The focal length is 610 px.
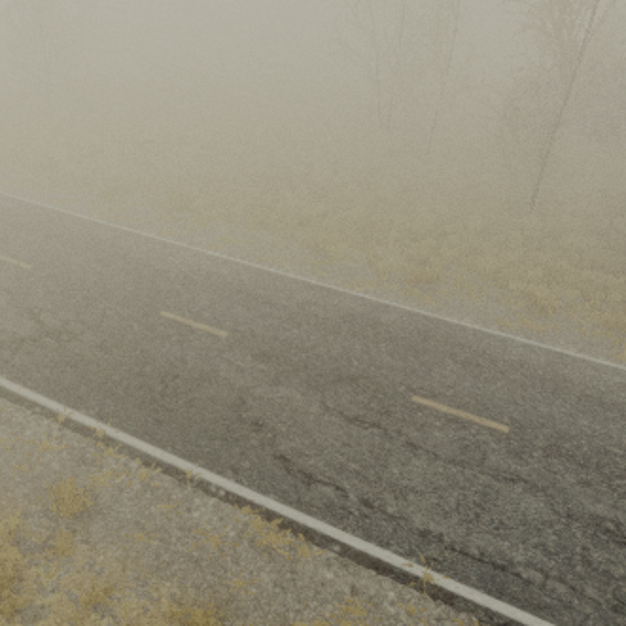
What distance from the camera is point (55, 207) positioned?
62.2 feet

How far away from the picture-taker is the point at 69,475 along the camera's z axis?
961 centimetres

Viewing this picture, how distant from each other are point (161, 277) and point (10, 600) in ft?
29.6

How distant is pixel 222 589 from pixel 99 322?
6909 mm

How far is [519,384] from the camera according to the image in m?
12.9

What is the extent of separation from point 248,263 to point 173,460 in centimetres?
762

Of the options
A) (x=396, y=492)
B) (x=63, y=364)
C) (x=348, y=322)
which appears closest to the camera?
(x=396, y=492)

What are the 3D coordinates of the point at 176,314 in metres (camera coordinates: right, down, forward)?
(-3.19, 0.03, 13.67)

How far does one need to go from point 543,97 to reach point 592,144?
6235 mm

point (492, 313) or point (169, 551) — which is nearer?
point (169, 551)

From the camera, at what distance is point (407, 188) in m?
23.6

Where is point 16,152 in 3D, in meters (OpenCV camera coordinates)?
(-11.66, -6.32, 22.18)

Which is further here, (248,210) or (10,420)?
(248,210)

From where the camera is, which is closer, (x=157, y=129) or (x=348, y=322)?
(x=348, y=322)

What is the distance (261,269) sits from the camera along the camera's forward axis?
16344 millimetres

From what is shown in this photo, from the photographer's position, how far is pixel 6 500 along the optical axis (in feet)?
29.6

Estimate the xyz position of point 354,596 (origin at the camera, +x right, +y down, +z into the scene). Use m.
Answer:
(0.51, 3.86, 8.52)

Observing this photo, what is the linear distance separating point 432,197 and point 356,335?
10.5 meters

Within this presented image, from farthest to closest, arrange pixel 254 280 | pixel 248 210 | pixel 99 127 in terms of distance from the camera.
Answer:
pixel 99 127
pixel 248 210
pixel 254 280

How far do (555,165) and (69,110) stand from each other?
75.0 feet

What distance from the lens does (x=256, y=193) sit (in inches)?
840

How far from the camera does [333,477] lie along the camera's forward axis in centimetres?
1013
